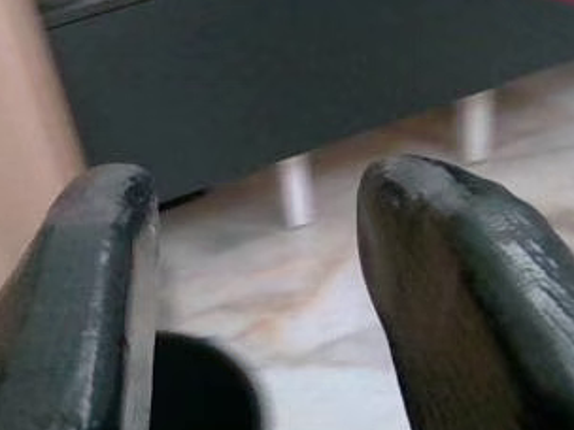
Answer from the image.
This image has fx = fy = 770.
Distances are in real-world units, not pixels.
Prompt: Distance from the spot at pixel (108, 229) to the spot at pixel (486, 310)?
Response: 1.4 inches

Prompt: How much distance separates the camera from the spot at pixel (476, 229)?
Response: 2.9 inches

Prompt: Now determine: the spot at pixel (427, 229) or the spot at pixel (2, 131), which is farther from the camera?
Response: the spot at pixel (2, 131)

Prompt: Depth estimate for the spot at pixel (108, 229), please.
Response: 2.8 inches

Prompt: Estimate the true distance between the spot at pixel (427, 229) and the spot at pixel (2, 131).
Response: 34.8 inches

